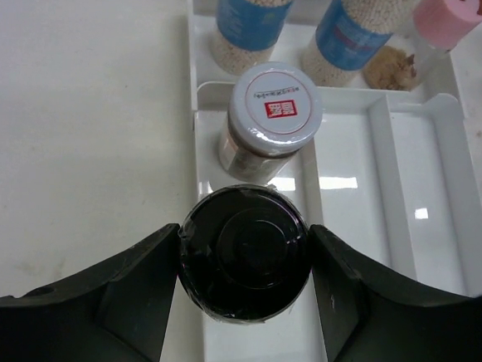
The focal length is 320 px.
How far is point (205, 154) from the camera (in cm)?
29.1
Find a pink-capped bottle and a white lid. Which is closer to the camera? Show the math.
Pink-capped bottle: at (445, 17), depth ≈ 25.5 cm
White lid: at (275, 102), depth ≈ 20.8 cm
Compare the depths: 20.8 < 25.5
Closer: white lid
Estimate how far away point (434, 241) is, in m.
0.322
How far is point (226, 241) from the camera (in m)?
0.121
